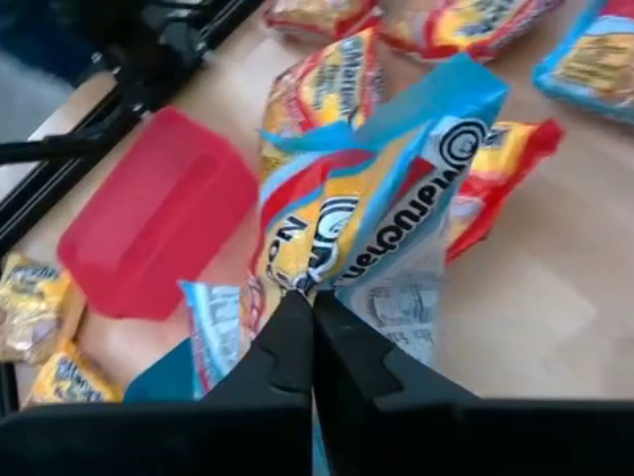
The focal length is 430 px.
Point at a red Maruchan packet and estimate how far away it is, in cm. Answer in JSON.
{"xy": [470, 27], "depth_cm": 31.6}
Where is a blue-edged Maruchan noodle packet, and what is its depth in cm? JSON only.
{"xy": [622, 68], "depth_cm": 26.2}
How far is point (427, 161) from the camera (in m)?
0.099
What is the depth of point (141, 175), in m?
0.445
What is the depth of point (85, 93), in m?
0.650
